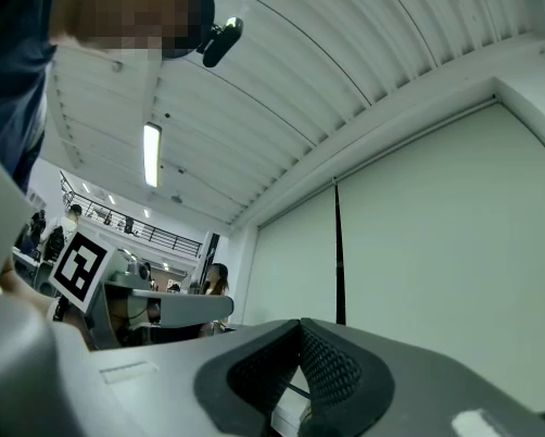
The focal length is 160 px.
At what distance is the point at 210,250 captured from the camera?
7057mm

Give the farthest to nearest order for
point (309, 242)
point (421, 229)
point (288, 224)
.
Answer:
point (288, 224)
point (309, 242)
point (421, 229)

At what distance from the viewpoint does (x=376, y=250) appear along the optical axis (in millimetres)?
956

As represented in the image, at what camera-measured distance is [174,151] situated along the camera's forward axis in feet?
6.458

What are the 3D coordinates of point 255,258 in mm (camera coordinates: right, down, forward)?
(-277, 623, 2542)

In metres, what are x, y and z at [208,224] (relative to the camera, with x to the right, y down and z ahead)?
(-1.348, 0.111, 3.421)

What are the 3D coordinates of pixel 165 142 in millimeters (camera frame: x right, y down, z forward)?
(-1356, -951, 1852)

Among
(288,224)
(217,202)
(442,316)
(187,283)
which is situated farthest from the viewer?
(187,283)

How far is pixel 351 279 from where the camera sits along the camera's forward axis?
104.7 centimetres

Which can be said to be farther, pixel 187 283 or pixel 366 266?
pixel 187 283

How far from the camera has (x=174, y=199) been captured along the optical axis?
7.629ft

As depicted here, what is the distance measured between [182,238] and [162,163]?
612.9 cm

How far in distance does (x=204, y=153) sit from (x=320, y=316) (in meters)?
2.166

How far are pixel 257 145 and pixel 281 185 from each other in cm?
56.9

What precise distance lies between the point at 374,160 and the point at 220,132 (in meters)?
1.536

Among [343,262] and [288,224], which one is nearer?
[343,262]

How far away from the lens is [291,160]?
182.4 centimetres

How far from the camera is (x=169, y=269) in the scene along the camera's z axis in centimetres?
757.3

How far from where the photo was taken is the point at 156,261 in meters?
7.256

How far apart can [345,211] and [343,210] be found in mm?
28

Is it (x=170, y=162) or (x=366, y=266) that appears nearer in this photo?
(x=366, y=266)

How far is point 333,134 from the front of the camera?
141.7cm

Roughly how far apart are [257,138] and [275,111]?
1.183 ft
